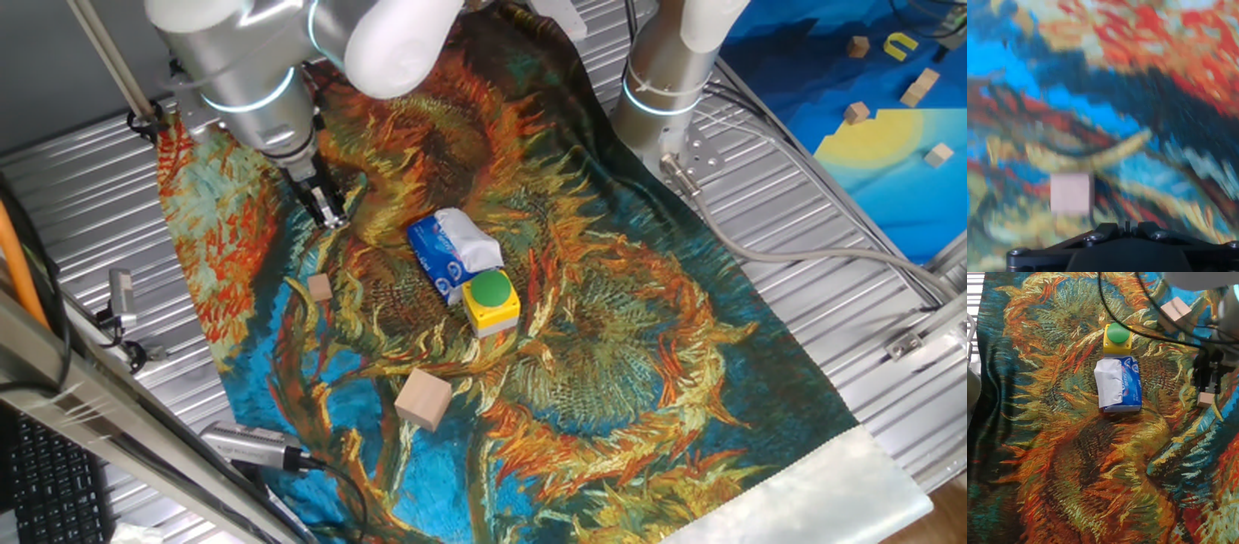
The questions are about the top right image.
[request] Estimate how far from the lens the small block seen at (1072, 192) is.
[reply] About 25.9 centimetres from the camera.
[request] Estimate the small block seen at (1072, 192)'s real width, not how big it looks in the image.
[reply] 3.3 centimetres
